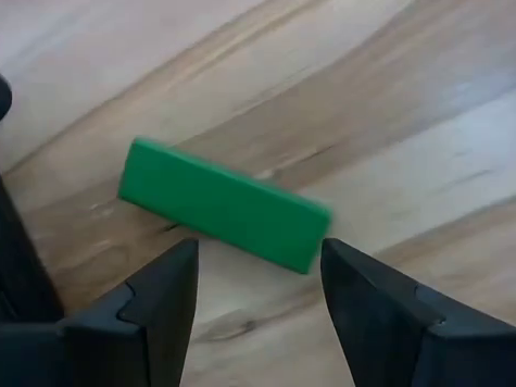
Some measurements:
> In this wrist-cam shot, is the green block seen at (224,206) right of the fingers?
nope
